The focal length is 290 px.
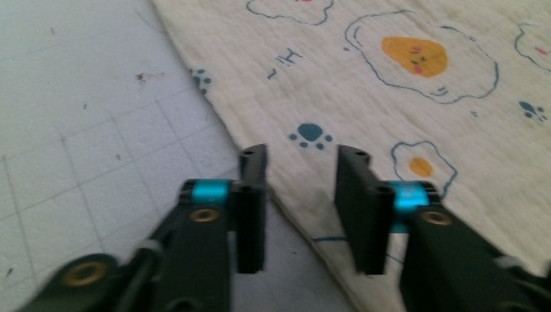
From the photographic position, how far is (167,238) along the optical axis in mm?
66

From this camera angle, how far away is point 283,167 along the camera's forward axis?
121 millimetres

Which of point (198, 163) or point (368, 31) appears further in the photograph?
point (368, 31)

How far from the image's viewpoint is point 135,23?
0.157 metres

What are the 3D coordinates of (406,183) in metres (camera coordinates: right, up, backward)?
(0.036, -0.008, -0.080)

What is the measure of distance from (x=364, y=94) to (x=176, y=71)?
3.76 inches

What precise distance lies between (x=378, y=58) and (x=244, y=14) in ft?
0.272

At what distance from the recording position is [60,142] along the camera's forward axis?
11.4 cm

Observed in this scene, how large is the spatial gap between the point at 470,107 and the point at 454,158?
0.128ft

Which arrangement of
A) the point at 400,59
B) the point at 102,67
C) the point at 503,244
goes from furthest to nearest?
the point at 400,59, the point at 102,67, the point at 503,244

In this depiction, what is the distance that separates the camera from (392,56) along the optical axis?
6.64 inches

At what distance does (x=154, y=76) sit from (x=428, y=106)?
139 millimetres

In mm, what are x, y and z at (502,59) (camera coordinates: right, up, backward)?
(142, 61, -181)

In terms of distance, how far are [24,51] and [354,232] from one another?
6.66 inches

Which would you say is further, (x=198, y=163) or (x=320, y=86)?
(x=320, y=86)

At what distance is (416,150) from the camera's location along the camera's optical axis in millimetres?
134

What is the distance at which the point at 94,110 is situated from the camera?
124mm

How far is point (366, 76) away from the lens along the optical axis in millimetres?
157

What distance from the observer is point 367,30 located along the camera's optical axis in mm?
180

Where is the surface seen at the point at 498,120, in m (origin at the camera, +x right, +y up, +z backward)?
(0.117, 0.019, -0.151)

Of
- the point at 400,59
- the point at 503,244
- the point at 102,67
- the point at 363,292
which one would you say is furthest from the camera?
the point at 400,59

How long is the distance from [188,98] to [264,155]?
0.204 ft

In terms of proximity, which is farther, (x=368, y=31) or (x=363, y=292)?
(x=368, y=31)
